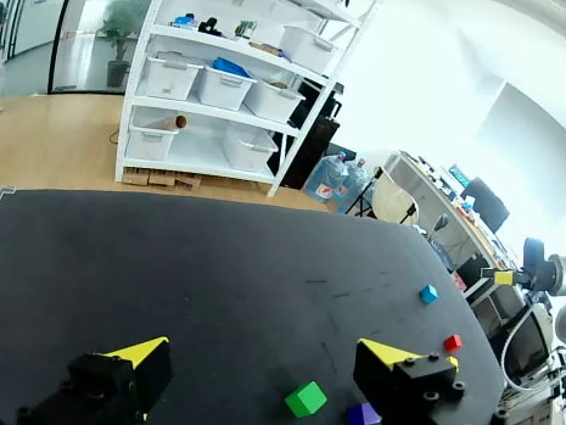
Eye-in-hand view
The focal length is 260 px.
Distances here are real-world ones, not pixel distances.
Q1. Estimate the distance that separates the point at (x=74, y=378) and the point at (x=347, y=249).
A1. 531 millimetres.

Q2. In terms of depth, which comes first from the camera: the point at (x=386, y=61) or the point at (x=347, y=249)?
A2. The point at (x=347, y=249).

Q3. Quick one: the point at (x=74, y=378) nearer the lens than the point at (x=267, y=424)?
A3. Yes.

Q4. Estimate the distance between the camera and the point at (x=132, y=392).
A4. 57 millimetres.

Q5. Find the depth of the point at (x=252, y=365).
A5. 255 millimetres.

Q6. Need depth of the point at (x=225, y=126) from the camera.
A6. 1886 millimetres.

